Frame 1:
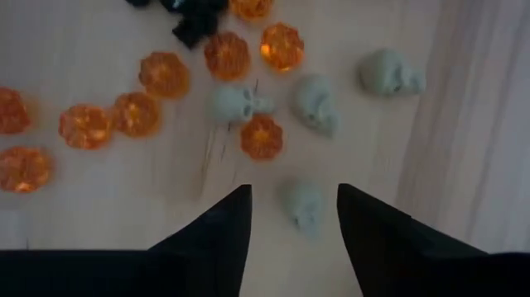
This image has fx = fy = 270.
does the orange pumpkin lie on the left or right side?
left
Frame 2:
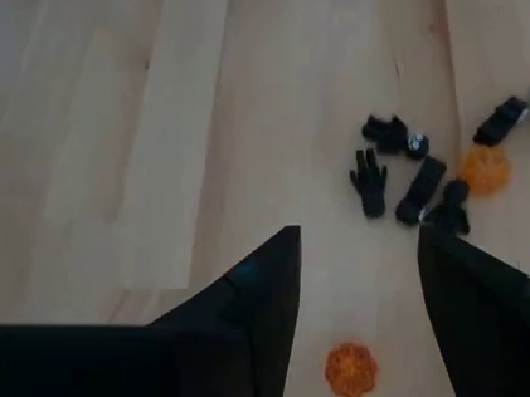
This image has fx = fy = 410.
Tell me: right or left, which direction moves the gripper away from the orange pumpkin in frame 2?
left
